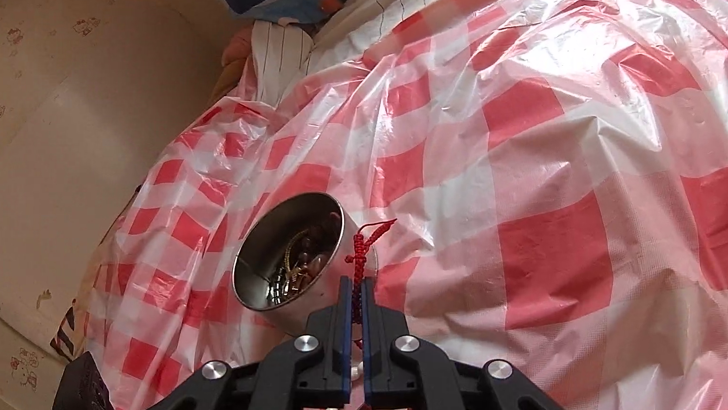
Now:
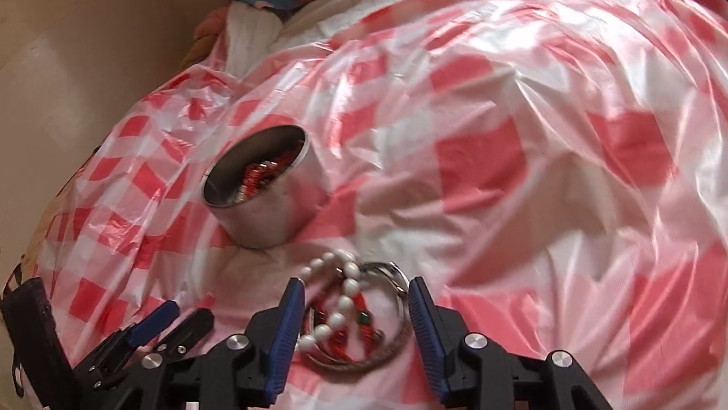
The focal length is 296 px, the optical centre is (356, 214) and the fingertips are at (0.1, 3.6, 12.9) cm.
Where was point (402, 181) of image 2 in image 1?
[459, 281]
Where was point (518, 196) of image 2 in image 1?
[598, 314]
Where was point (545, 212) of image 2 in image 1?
[626, 341]
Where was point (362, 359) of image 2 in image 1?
out of view
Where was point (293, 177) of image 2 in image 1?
[332, 267]
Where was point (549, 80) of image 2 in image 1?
[635, 128]
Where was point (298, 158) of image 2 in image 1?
[335, 248]
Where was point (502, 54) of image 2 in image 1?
[568, 78]
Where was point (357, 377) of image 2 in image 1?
out of view
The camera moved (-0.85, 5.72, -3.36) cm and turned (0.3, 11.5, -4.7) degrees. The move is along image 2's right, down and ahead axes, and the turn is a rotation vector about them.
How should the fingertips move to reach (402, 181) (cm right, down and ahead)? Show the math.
Match in image 1: (459, 281)
Lens distortion: small
With the camera's turn undone = (459, 281) rotated by (-0.3, -11.5, 4.7) degrees = (391, 285)
Parallax in y = 285 − 181 = 104 px
Pixels from centre = 285 − 214 = 71 px
Depth = (focal length × move down − pixels from centre × move ahead) / parallax = (296 × 5.72 − 71 × (-3.36)) / 104 = (1693.12 − (-238.56)) / 104 = 1931.68 / 104 = 18.6 cm
Right of the camera = (x − centre x) × depth / focal length = (402 − 356) × 18.6 / 296 = 2.9 cm
Down from the camera = (y − centre y) × depth / focal length = (181 − 214) × 18.6 / 296 = -2.1 cm
Offset = (right, down, depth) − fingertips = (2.9, -2.1, 18.6) − (0.1, 3.6, 12.9) = (2.8, -5.7, 5.7) cm
Would the fingertips close on that exact spot? no
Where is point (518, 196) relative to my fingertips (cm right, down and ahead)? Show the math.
Match in image 1: (598, 314)
Lens distortion: too large to triangulate
Depth ≈ 13.3 cm
Right of the camera ≈ 8.2 cm
Down from the camera ≈ -0.9 cm
Offset = (right, down, depth) − fingertips = (8.2, -0.9, 13.3) − (0.1, 3.6, 12.9) = (8.1, -4.5, 0.4) cm
Would the fingertips close on that exact spot? no
